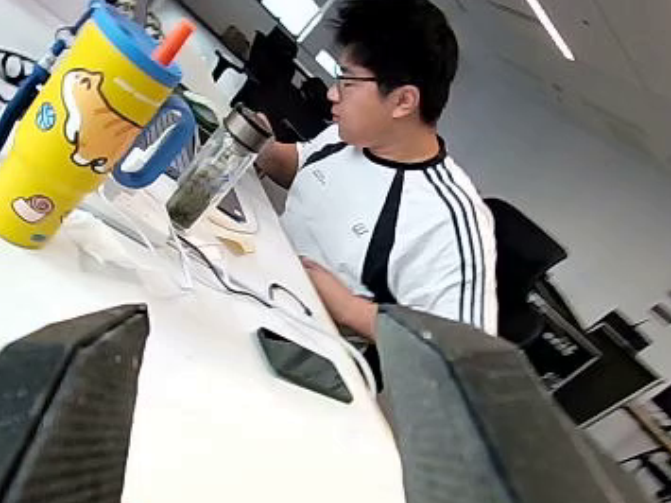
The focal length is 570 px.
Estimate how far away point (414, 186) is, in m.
1.042
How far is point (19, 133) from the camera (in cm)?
48.2
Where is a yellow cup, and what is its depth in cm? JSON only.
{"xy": [104, 89], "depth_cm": 45.1}
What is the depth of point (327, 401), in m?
0.662
